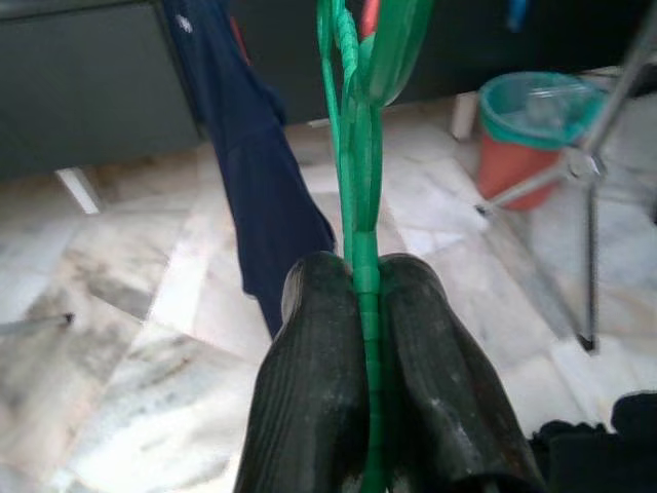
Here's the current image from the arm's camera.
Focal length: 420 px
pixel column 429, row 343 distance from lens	6cm.
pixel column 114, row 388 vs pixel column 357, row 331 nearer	Pixel column 357, row 331.
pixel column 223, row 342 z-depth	89cm.
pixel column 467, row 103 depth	118cm.
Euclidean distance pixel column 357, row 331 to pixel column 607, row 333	97cm.
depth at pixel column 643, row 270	94cm.
